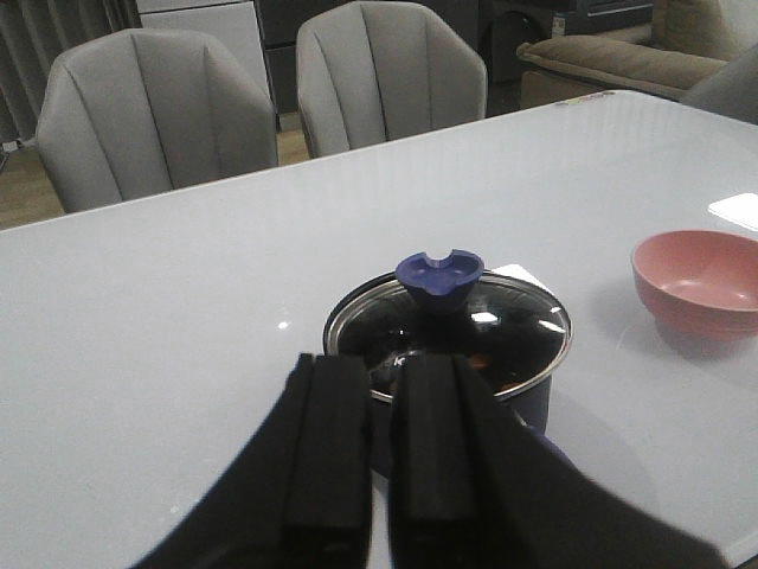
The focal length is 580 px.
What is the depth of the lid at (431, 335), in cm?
39.8
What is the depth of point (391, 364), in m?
0.378
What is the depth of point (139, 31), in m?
1.249
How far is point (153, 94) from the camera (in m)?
1.251
